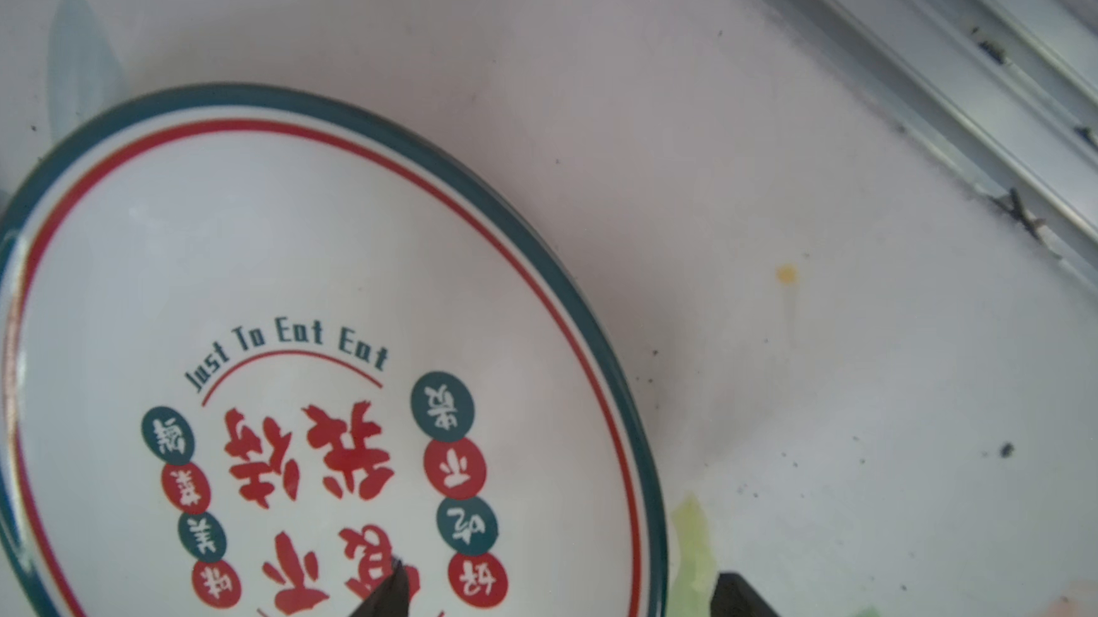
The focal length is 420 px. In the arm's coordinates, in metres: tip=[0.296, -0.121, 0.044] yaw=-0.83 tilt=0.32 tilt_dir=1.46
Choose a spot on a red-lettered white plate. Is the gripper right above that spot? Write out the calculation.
Red-lettered white plate: pixel (296, 269)
Spot straight below the gripper: (569, 549)
Offset right in the image: about -0.075 m
Offset up in the image: about 0.066 m
Image right, in the arm's axes = (cos(yaw), sin(yaw)) = (cos(-0.83), sin(-0.83)) = (0.675, -0.738)
Image up, in the arm's axes = (-sin(yaw), cos(yaw)) = (0.738, 0.675)
Move = offset right * image right + offset up * image up = -0.075 * (0.675, -0.738) + 0.066 * (0.738, 0.675) = (-0.002, 0.100) m
Target = tip + move = (0.296, -0.121) + (-0.002, 0.100) = (0.294, -0.021) m
Distance to move = sqrt((-0.002)^2 + 0.100^2) = 0.100 m
Lined up (within 0.02 m)? 0.100 >= 0.02, so no
